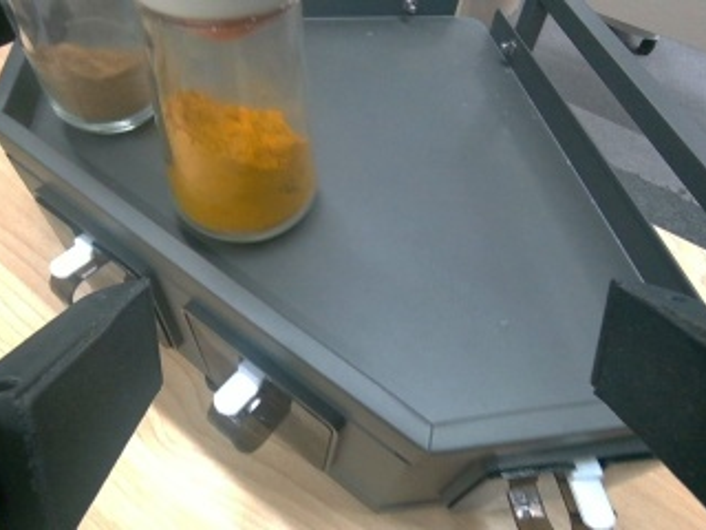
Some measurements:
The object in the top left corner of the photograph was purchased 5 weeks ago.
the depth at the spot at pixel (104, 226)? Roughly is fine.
19 centimeters
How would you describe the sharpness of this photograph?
Slightly soft and grainy
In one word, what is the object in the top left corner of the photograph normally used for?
Storage
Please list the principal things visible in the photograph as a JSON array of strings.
["glass jar of orange-yellow powder", "glass jar of brown powder", "dark grey tray-like surface with a raised rim", "knobs or latches with white tabs", "dark gripper fingers", "light wooden surface"]
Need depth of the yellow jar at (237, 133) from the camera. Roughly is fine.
15 centimeters
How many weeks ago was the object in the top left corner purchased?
It was purchased 5 weeks ago.
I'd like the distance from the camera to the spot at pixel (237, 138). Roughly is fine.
16 centimeters
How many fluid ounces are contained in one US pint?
16 US fluid ounces
